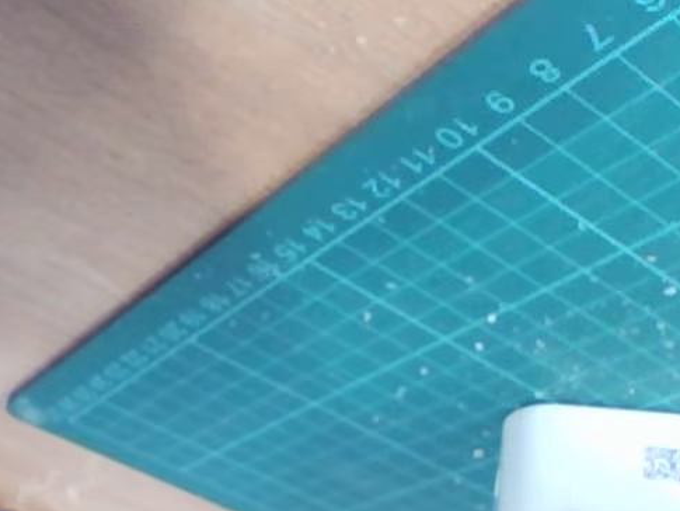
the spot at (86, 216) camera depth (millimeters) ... 326
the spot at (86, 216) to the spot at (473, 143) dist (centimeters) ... 13
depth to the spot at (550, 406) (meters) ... 0.36
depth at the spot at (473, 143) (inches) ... 11
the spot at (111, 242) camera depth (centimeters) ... 33
